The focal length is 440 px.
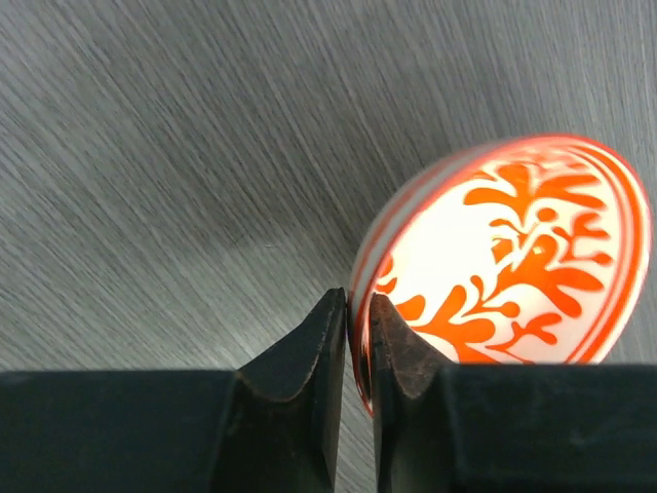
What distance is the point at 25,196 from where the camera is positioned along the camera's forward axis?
138 millimetres

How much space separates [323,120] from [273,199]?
0.034 m

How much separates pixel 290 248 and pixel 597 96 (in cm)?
15.8

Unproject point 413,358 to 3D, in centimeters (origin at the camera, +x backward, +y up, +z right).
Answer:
(-8.6, -2.2, 1.7)

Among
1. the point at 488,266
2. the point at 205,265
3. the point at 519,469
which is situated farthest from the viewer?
the point at 488,266

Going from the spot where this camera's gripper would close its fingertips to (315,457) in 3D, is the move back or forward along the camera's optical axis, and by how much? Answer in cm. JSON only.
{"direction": "back", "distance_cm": 7.5}

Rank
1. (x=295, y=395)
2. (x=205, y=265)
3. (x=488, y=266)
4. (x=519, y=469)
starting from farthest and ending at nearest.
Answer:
(x=488, y=266) → (x=205, y=265) → (x=295, y=395) → (x=519, y=469)

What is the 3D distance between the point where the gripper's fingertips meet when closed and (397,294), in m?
0.034

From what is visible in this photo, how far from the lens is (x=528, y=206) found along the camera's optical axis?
0.170 metres

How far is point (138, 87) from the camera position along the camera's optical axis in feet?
0.451

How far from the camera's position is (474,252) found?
7.18 inches

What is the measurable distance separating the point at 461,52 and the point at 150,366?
0.167 metres

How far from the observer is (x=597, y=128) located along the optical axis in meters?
0.202

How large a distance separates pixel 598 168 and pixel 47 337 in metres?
0.192

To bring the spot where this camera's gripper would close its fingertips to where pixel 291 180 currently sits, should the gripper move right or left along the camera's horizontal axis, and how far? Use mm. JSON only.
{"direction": "left", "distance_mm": 22}

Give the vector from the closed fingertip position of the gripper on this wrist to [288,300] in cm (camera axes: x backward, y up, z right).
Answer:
(-3.0, -0.3, -2.4)

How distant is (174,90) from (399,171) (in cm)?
8.6

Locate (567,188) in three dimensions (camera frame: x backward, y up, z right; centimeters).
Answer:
(-15.5, 2.1, 8.7)

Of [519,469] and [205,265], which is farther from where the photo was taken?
[205,265]

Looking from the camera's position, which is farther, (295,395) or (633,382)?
(295,395)

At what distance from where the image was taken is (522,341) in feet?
0.597

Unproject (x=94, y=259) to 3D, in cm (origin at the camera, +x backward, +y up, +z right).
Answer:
(-15.0, -0.4, -7.6)

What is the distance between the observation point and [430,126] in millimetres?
173

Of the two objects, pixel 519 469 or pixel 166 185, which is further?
pixel 166 185

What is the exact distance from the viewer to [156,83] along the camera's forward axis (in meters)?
0.139

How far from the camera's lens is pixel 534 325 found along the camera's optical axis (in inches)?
7.13

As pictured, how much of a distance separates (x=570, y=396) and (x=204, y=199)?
0.140 metres
